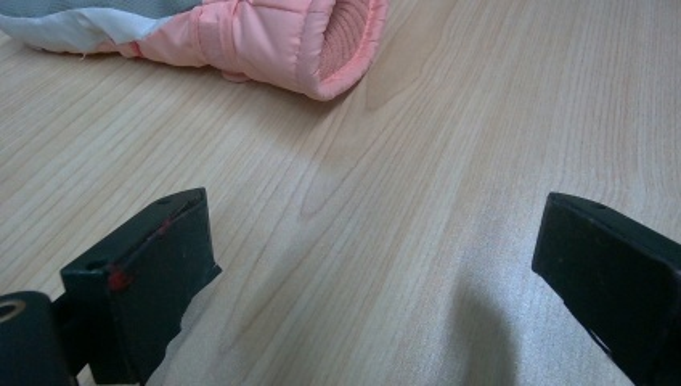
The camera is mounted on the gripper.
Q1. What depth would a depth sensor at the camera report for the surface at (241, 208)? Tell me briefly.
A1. Depth: 5.1 inches.

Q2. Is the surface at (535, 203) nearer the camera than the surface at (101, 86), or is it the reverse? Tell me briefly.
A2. The surface at (535, 203), by the look of it.

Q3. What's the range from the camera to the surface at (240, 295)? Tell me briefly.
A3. Estimated at 4.5 inches.

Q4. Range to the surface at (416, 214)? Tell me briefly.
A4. Maybe 5.0 inches.

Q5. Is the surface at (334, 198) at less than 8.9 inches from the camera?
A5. Yes

